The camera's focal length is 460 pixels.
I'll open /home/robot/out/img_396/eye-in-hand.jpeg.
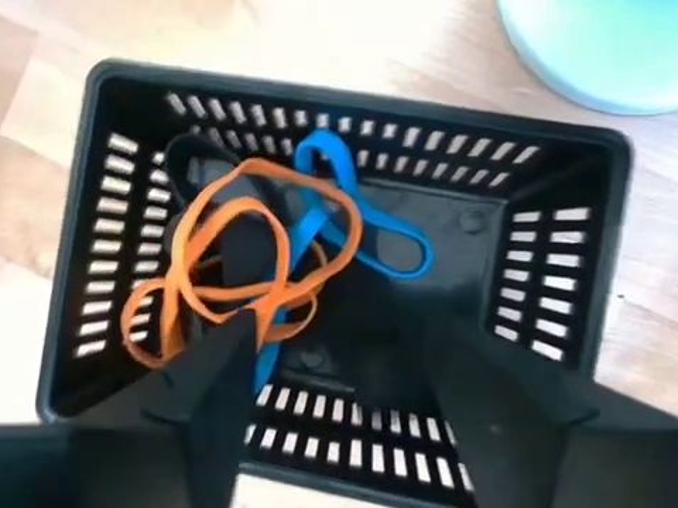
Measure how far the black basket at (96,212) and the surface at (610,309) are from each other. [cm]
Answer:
approx. 18.8 centimeters
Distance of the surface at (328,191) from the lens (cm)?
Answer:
approx. 16.0 centimeters
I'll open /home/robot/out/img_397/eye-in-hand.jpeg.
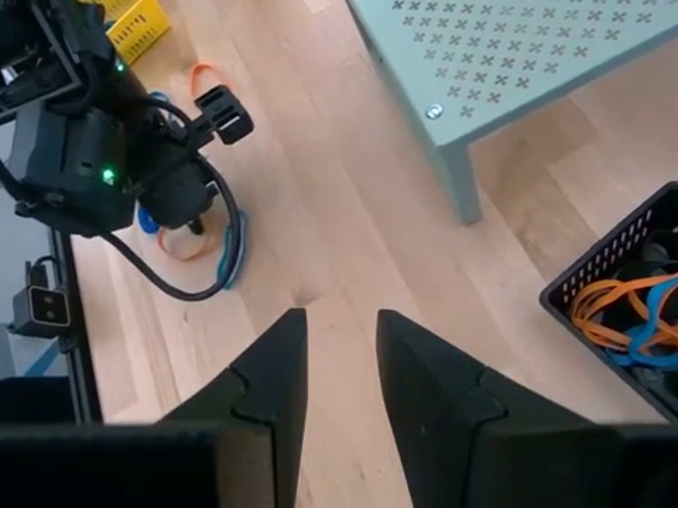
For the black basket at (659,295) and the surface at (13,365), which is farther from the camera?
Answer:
the surface at (13,365)
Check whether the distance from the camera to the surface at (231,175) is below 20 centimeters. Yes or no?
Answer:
no
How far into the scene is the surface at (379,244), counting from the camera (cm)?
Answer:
approx. 40.2 centimeters
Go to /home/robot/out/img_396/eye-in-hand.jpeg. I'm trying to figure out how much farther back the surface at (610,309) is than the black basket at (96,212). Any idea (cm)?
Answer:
approx. 4.2 centimeters
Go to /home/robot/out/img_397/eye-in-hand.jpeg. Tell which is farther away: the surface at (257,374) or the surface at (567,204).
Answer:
the surface at (567,204)
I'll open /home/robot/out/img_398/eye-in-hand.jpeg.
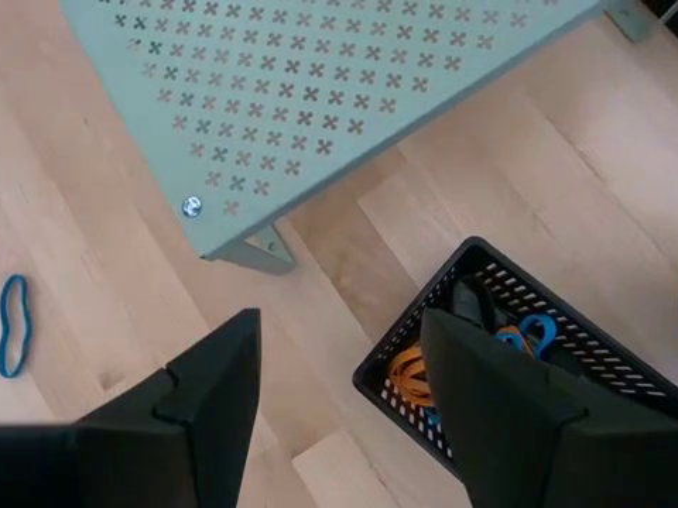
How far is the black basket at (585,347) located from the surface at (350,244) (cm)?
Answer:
approx. 15.8 centimeters
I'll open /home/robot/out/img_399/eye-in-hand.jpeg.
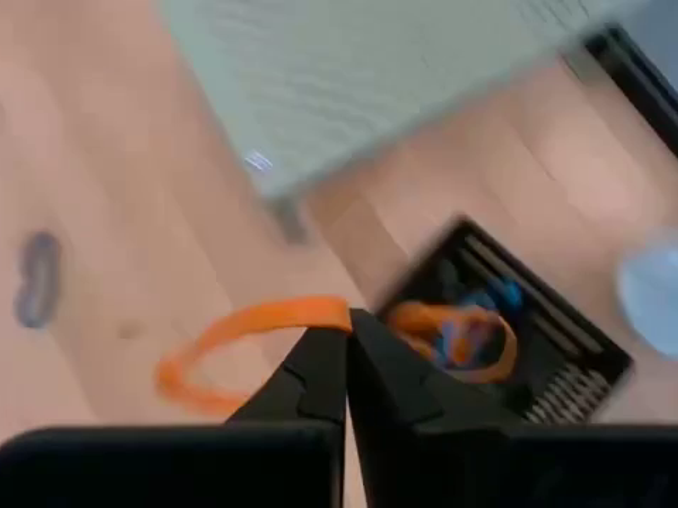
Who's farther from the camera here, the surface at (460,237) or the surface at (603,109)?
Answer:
the surface at (603,109)
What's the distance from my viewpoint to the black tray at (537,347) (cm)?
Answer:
approx. 34.9 centimeters
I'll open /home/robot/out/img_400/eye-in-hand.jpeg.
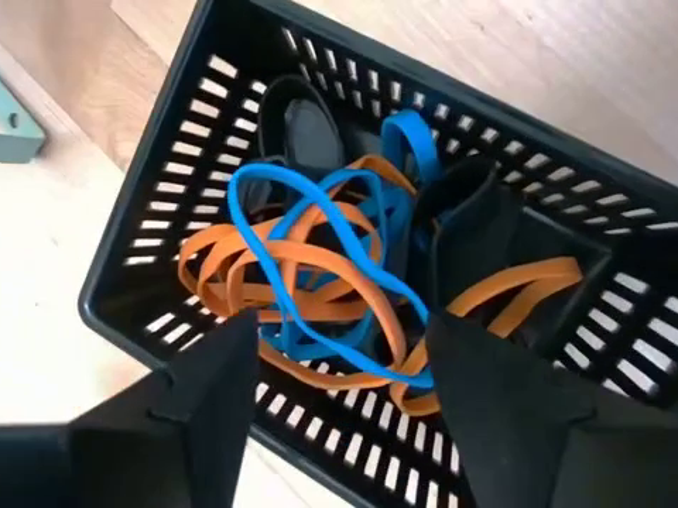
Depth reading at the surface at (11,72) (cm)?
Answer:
approx. 19.5 centimeters
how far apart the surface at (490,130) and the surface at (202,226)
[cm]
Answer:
approx. 10.6 centimeters
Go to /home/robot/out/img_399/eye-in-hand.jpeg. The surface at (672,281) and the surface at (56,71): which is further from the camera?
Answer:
the surface at (56,71)
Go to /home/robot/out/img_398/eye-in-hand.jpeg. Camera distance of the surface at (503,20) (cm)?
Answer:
approx. 19.6 centimeters
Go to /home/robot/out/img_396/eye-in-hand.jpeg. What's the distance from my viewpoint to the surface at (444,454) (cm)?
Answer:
approx. 15.4 centimeters
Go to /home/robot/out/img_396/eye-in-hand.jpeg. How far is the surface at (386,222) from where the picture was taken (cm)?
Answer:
approx. 17.6 centimeters
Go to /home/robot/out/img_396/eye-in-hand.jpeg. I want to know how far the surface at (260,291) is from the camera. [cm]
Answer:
approx. 15.0 centimeters
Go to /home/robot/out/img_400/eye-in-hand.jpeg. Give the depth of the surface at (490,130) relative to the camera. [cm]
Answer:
approx. 12.2 centimeters
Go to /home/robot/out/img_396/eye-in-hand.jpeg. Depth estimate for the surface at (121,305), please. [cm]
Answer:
approx. 15.6 centimeters
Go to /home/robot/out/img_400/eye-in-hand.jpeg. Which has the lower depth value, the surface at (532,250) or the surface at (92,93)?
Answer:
the surface at (532,250)
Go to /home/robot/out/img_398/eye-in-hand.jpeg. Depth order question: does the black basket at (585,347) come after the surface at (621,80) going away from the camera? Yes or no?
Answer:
no
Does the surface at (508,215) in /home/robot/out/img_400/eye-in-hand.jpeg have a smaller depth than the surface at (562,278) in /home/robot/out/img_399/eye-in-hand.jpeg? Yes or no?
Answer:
yes
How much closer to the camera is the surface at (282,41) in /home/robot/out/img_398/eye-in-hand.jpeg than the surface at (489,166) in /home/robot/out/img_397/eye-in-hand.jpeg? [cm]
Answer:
18.8 centimeters
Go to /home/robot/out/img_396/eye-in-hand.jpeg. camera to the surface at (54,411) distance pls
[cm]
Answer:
approx. 13.2 centimeters
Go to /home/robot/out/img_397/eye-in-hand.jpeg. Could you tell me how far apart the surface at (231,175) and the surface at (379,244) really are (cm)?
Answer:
approx. 18.2 centimeters
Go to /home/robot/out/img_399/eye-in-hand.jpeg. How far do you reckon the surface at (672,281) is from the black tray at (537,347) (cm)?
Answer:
approx. 10.3 centimeters
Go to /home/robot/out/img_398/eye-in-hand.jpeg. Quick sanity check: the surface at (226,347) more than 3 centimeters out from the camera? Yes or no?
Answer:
yes
